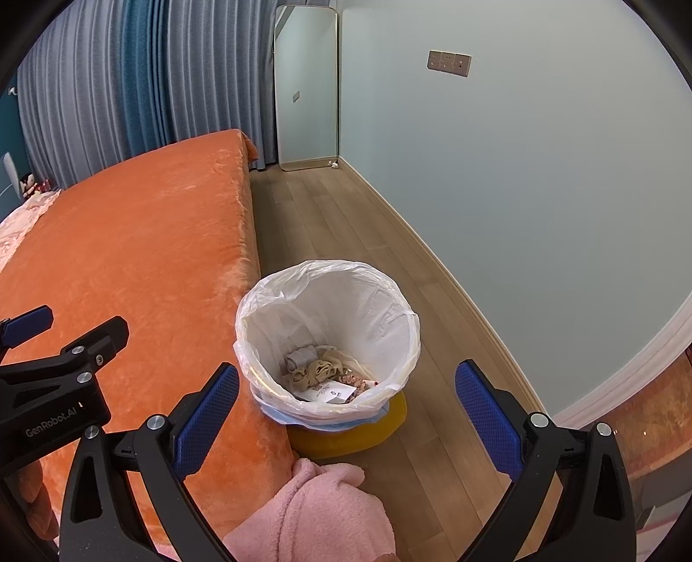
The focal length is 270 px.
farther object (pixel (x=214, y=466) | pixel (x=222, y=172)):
Pixel (x=222, y=172)
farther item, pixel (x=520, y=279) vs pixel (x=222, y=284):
Pixel (x=520, y=279)
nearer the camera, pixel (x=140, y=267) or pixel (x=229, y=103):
Pixel (x=140, y=267)
